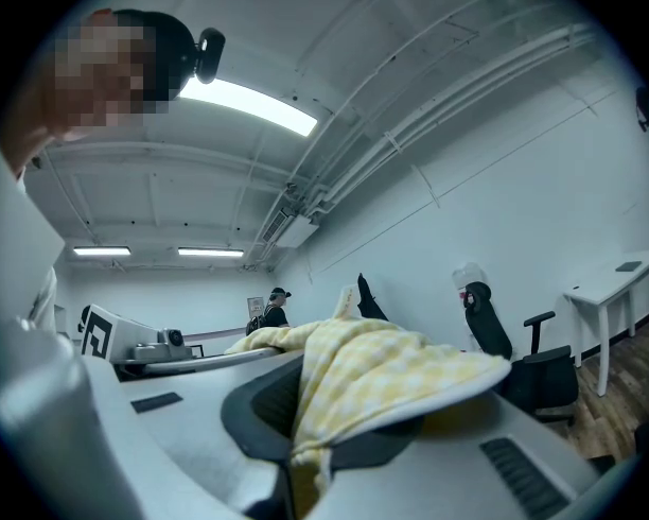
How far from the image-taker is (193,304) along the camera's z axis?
291.1 centimetres

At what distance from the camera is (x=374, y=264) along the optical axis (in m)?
2.069

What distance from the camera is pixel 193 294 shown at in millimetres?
2989

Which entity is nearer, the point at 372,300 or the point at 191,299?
the point at 372,300

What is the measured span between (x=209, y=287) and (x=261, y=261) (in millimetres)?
1412

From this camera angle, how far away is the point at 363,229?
2.244 metres

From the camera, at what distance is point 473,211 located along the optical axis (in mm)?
1167

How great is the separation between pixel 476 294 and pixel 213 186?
3.163 meters

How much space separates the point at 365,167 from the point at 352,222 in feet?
2.903

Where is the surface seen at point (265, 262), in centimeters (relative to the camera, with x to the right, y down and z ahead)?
(-164.5, 6.9, 431.1)

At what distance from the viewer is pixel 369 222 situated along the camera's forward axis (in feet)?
7.097

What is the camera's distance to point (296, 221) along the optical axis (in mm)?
2457

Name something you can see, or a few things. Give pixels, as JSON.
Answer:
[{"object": "cloth", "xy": [361, 378]}]

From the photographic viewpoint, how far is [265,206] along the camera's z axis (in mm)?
2764

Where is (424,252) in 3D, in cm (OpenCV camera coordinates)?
(109.2, -9.4, 156.1)

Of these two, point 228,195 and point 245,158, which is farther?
point 228,195

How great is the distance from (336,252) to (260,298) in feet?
8.544

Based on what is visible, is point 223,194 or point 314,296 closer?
point 223,194
